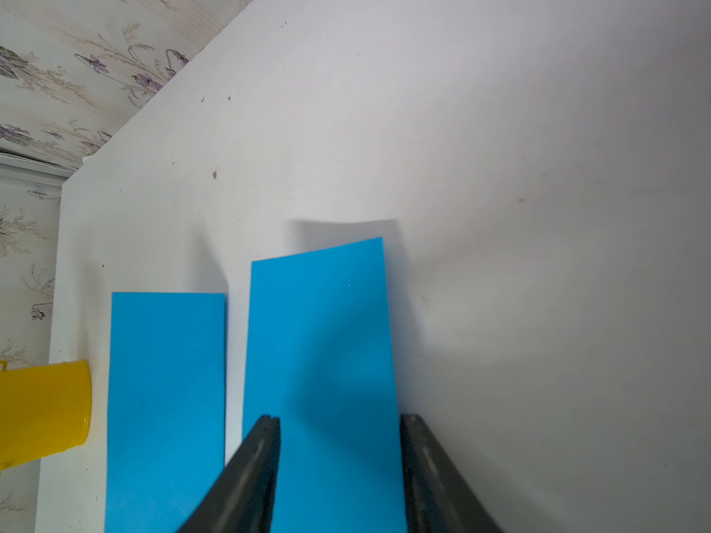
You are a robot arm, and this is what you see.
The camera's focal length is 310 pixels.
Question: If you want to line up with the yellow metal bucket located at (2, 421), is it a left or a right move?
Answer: left

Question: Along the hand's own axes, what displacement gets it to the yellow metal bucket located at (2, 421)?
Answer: 0.321 meters to the left / 0.175 meters down / 0.132 meters forward

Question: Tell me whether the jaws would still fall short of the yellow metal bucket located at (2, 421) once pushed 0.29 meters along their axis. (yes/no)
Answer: no

